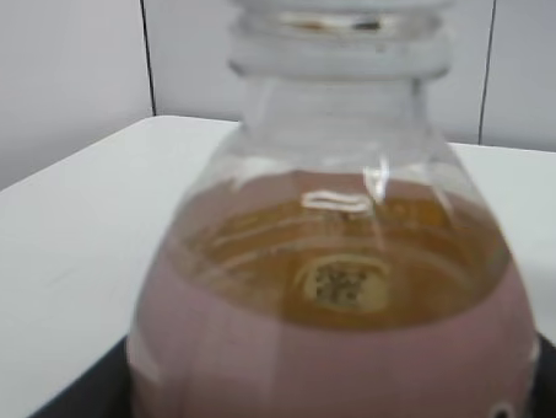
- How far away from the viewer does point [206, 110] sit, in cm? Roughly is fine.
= 74
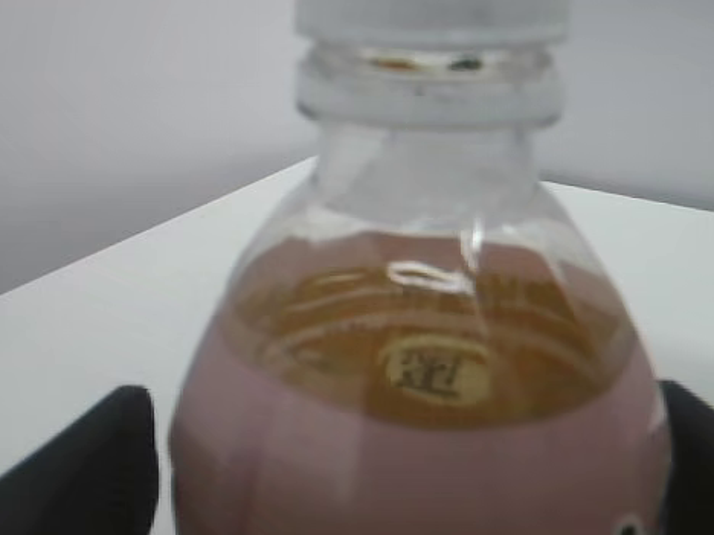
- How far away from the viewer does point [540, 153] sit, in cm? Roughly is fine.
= 68
